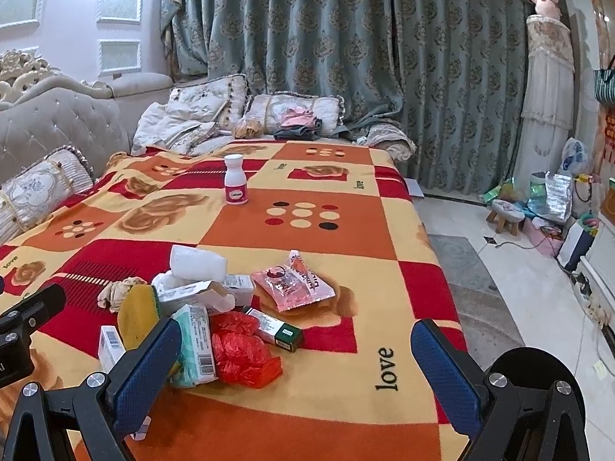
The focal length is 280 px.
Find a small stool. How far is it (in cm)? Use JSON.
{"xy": [508, 212], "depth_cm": 136.8}
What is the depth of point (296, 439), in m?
0.197
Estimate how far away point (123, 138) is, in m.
1.355
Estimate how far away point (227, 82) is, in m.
1.736
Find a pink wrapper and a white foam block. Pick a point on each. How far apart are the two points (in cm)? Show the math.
Pink wrapper: at (294, 284), depth ≈ 34.5 cm
White foam block: at (197, 261), depth ≈ 26.6 cm
Difference across the image ≈ 10.4 cm
Depth difference = 34.5 - 26.6 = 7.9 cm
Distance = √(difference across the image² + depth difference²) = √(10.4² + 7.9²) = 13.1 cm
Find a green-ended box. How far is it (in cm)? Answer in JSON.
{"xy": [277, 328], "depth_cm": 28.2}
